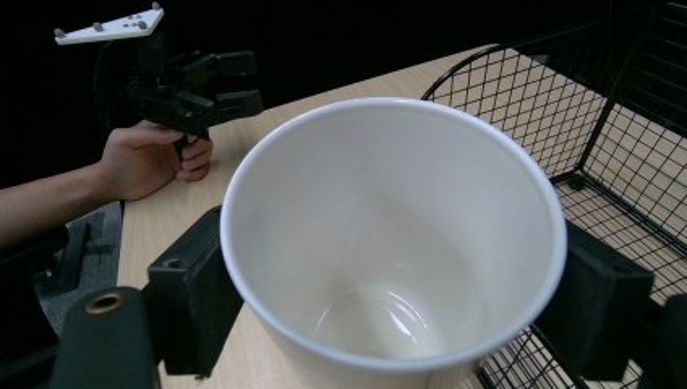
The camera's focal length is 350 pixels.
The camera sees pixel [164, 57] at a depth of 33 cm.
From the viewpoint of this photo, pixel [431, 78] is 53 cm away.
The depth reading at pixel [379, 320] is 12 cm.
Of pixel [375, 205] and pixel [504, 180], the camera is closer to pixel [504, 180].
